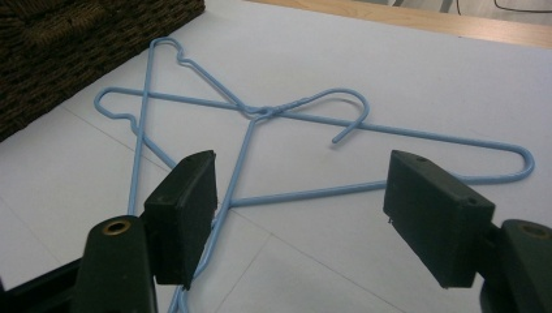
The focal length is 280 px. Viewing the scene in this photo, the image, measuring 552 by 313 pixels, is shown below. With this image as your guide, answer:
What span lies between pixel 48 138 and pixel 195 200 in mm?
277

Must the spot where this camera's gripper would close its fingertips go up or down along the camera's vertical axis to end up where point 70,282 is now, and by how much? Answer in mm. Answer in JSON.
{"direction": "down", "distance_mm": 20}

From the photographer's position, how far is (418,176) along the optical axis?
8.4 centimetres

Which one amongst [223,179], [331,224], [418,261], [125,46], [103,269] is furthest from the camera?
[125,46]

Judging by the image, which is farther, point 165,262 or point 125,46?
point 125,46

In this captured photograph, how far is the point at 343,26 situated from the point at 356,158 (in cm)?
21.3

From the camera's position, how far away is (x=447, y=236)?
0.073 metres

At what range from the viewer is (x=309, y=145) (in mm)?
229

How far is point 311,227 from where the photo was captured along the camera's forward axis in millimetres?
183

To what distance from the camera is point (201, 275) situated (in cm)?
17.0

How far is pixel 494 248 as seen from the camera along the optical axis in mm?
65

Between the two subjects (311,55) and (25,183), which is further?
(311,55)

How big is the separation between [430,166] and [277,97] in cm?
20.1

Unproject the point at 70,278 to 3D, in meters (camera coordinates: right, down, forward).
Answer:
(-0.045, 0.027, 0.062)

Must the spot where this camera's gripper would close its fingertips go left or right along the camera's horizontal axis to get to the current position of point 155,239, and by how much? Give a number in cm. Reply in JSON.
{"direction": "left", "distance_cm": 3.9}

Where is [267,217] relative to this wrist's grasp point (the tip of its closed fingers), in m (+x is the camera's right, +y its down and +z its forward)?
(-0.014, 0.033, 0.079)

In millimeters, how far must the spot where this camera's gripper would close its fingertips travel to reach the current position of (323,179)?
98

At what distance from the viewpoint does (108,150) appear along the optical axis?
25.2 centimetres

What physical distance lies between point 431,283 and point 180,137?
0.215 m

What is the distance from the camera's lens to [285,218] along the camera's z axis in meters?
0.189

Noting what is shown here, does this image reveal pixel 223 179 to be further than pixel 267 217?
Yes

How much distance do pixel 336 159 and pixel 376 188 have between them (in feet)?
0.122

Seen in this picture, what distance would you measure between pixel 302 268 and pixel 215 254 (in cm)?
5.5

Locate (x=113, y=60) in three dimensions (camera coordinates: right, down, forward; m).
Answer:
(-0.195, -0.116, 0.340)

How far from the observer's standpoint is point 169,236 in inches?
2.80

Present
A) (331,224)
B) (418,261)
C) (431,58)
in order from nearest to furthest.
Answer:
1. (418,261)
2. (331,224)
3. (431,58)

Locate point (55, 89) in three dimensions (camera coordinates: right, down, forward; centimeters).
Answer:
(-23.3, -7.2, 29.8)
